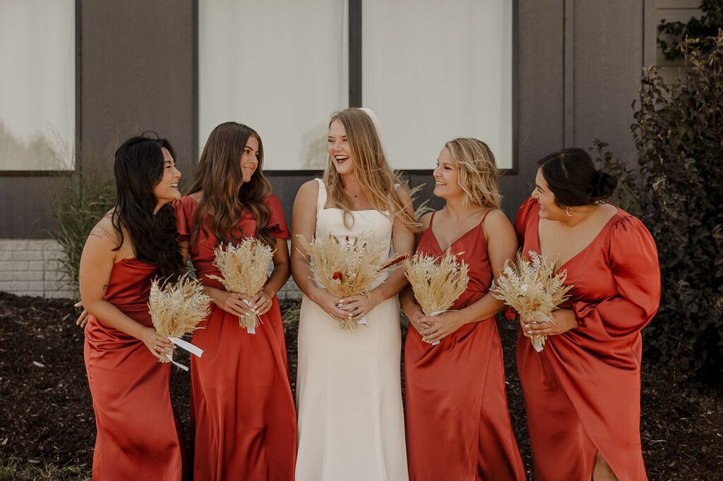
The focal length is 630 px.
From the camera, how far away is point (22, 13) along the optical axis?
24.5 ft

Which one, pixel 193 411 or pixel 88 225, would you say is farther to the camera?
pixel 88 225

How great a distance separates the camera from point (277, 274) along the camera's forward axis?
142 inches

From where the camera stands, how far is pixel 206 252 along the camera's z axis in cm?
343

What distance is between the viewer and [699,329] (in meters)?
4.56

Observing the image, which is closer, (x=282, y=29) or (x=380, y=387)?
(x=380, y=387)

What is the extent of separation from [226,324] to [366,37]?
4.90 meters

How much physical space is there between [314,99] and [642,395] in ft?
15.6

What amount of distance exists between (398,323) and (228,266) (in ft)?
3.76

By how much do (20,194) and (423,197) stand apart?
4702 mm

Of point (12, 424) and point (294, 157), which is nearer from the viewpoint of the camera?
point (12, 424)

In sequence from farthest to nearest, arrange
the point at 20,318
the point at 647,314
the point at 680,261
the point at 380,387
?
the point at 20,318, the point at 680,261, the point at 380,387, the point at 647,314

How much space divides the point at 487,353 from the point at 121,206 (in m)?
2.06

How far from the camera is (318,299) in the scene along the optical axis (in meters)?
3.42

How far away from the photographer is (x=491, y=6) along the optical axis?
7320mm

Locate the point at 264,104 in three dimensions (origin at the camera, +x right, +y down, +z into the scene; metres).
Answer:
(-1.16, -1.62, 7.49)

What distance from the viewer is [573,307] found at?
313 cm

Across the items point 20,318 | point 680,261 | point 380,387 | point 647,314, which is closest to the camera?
point 647,314

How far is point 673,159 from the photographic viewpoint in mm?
4664

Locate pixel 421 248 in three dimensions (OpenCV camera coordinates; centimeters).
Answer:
(34, 5, 356)

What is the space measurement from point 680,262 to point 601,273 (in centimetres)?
195

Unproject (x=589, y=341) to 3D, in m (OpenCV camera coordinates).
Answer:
(1.12, 0.50, 3.08)

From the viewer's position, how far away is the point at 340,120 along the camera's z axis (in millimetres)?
3600
